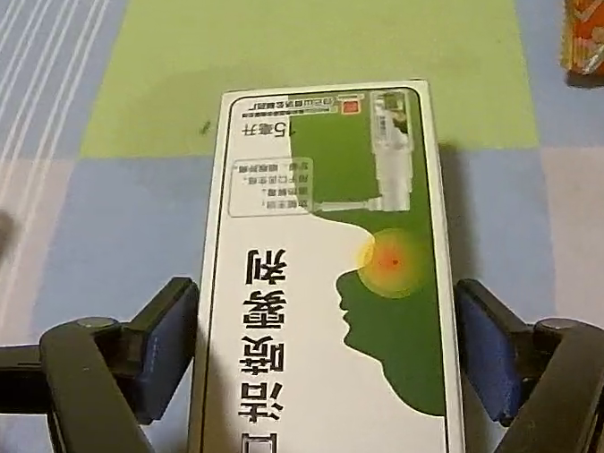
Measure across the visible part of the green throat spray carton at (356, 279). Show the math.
Physical size ≈ 5.0 cm
Edge pixels: (201, 274), (451, 283)
Apparent size = √((451 − 201)² + (283 − 274)²) = 250 px
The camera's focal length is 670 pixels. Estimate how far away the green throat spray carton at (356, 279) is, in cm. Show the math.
Depth = focal length × physical size / apparent size = 670 × 5.0 / 250 = 13.4 cm
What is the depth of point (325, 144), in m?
0.15
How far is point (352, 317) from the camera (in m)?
0.12
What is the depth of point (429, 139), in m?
0.15
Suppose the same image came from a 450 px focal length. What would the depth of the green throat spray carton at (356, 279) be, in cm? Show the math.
Depth = focal length × physical size / apparent size = 450 × 5.0 / 250 = 9.0 cm
